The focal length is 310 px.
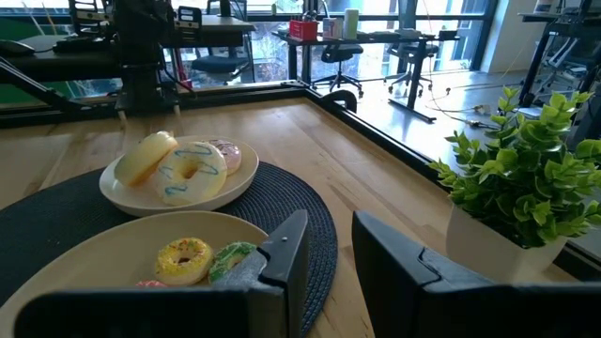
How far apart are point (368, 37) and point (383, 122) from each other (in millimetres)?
900

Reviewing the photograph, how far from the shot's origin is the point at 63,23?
8.986 feet

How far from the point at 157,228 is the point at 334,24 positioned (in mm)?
2525

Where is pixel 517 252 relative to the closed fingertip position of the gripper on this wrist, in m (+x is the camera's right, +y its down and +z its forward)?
(0.144, 0.042, 0.110)

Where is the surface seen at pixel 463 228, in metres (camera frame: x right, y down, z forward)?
(0.131, 0.049, 0.252)

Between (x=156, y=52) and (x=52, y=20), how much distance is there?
10.036 ft

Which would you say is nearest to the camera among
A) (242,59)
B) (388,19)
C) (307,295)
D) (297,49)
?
(307,295)

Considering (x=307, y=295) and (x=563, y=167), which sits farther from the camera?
(x=307, y=295)

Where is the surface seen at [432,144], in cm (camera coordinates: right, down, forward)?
(113.3, -22.8, 271.6)

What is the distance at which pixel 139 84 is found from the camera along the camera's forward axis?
626mm

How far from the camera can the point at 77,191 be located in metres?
0.389

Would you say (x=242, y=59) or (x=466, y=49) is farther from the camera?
(x=466, y=49)

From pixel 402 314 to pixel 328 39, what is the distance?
2.667 meters

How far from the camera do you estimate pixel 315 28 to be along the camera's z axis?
247.5 centimetres

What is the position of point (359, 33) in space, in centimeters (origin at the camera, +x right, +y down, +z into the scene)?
(45.5, -116.7, 259.1)

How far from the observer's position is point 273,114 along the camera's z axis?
0.672 m

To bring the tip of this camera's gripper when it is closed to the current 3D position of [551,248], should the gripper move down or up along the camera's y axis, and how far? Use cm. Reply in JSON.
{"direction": "down", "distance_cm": 4.0}

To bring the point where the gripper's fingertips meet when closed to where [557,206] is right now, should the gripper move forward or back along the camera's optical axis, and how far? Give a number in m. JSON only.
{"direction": "forward", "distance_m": 0.096}

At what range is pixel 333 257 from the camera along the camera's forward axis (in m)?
0.298

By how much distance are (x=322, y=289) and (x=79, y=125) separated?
599mm

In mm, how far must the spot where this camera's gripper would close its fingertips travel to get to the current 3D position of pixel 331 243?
214

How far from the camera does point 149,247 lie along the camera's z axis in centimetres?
29.1

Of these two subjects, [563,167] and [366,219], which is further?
[563,167]

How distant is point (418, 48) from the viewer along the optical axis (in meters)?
3.201

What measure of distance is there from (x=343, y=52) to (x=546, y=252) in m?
3.516

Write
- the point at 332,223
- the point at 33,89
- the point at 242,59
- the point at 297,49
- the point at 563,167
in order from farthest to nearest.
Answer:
the point at 242,59, the point at 297,49, the point at 33,89, the point at 332,223, the point at 563,167

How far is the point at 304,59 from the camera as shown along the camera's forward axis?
3.428m
